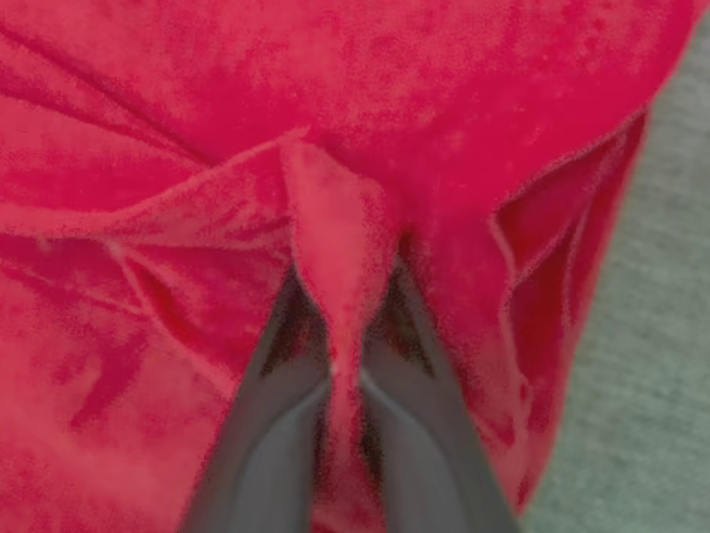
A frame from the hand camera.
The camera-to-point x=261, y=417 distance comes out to 7.4 cm.
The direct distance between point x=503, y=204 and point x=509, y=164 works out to 0.5 cm.
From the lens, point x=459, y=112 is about 9.5 cm away.
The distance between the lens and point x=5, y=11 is 10.1 cm.
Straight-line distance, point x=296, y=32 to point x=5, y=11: 4.3 cm.
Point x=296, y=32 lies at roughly 9.8 cm from the camera.
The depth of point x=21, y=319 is 10.5 cm.
